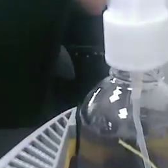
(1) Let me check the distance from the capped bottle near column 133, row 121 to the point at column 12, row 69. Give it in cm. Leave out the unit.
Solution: 61.0
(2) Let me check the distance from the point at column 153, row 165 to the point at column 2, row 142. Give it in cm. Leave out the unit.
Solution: 27.7
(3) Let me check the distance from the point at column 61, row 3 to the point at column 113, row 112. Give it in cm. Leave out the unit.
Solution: 53.5
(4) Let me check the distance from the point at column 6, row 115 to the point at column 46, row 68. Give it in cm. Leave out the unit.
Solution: 15.3
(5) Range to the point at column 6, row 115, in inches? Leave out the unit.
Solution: 30.0
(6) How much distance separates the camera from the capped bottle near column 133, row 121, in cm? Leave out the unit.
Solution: 10.8
